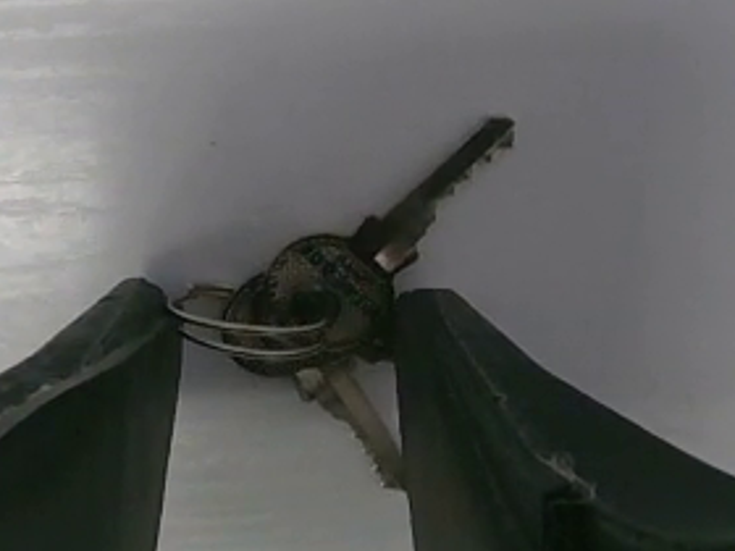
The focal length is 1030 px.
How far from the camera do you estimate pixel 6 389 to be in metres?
0.098

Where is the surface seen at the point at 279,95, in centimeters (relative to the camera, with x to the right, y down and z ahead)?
(-1.2, -2.5, 14.2)

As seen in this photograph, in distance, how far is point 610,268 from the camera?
0.514 ft

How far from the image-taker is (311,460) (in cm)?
16.8

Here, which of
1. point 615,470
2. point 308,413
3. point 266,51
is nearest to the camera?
point 615,470

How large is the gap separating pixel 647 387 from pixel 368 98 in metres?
0.064

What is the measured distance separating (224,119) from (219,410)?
4.7cm

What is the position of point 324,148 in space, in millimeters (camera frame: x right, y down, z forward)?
(-6, -18, 146)

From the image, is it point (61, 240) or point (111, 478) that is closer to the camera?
point (111, 478)

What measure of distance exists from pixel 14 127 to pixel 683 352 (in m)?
0.106

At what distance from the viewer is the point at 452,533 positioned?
4.01 inches

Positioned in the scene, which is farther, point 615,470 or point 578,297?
point 578,297

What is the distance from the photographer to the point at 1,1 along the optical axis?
0.133 metres

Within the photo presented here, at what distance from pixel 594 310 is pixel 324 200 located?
0.147 feet

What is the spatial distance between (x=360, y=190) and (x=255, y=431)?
0.043 meters

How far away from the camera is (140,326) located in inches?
4.70

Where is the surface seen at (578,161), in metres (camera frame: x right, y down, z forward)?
(0.030, -0.017, 0.149)

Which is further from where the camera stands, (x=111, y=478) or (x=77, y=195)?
(x=77, y=195)

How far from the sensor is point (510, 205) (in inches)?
5.96

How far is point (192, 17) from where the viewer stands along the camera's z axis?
0.136m

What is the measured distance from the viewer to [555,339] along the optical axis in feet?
0.529

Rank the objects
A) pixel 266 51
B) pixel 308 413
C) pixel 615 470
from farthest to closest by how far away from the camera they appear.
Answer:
pixel 308 413
pixel 266 51
pixel 615 470
